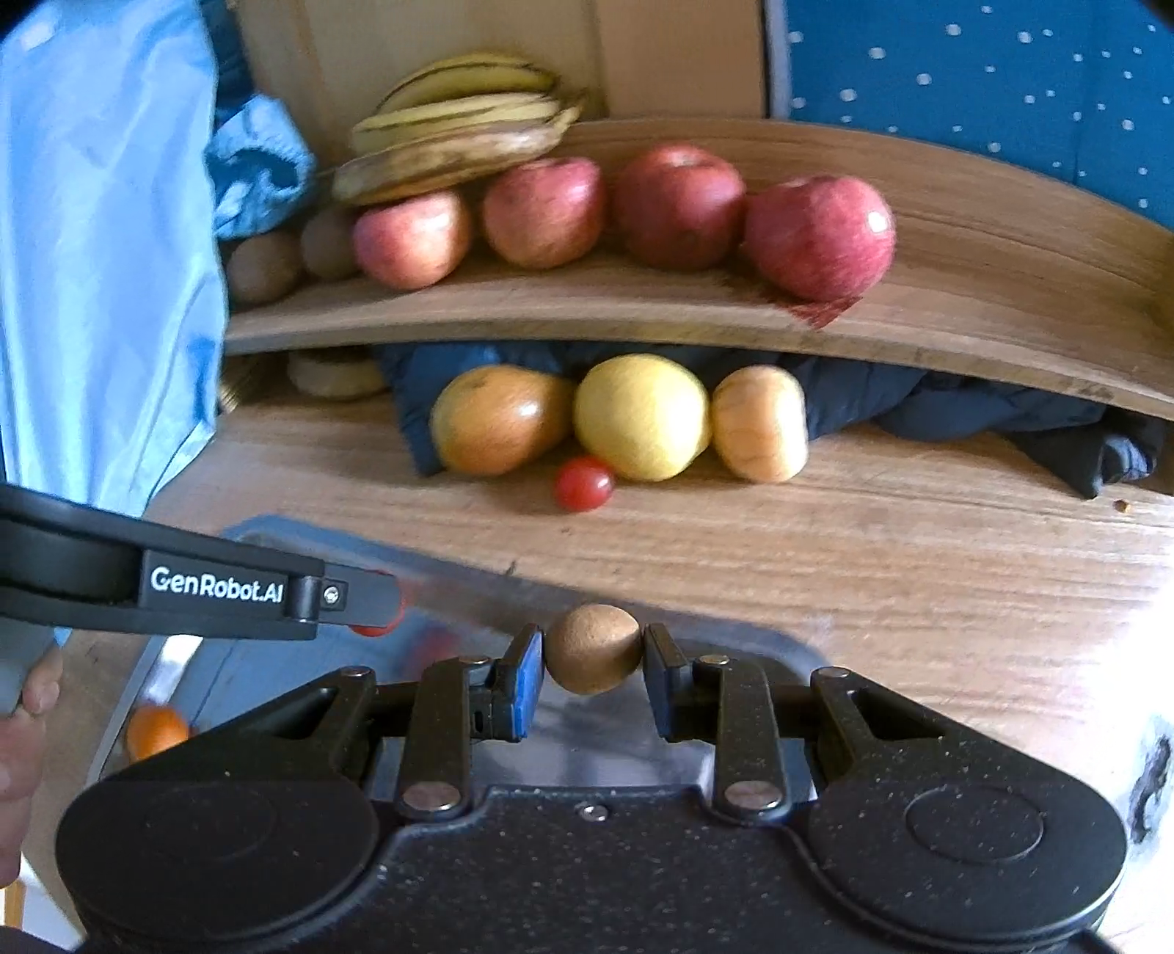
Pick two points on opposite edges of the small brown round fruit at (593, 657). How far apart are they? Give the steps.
True size ≈ 2.4 cm
Edge pixels: (593, 603), (593, 695)
Size in the image = 695 - 603 = 92 px
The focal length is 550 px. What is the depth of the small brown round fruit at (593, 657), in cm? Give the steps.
Depth = focal length × true size / size in the image = 550 × 2.4 / 92 = 14.3 cm
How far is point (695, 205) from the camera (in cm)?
21.3
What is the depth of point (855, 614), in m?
0.195
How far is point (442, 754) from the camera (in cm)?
6.5
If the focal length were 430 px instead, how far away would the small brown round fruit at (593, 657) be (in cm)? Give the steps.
Depth = focal length × true size / size in the image = 430 × 2.4 / 92 = 11.2 cm
